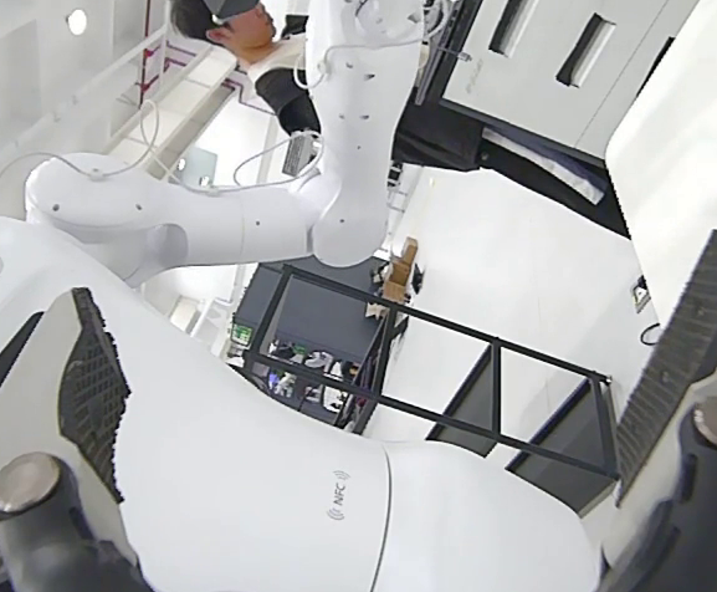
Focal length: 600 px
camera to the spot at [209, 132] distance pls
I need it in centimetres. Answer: 629.3
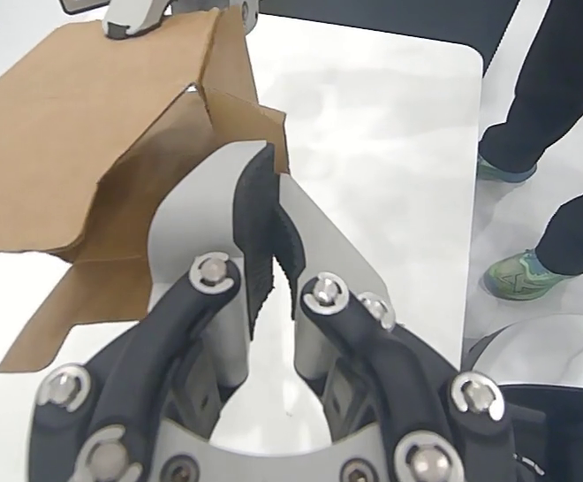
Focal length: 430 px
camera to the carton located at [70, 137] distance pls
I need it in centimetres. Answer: 11.1
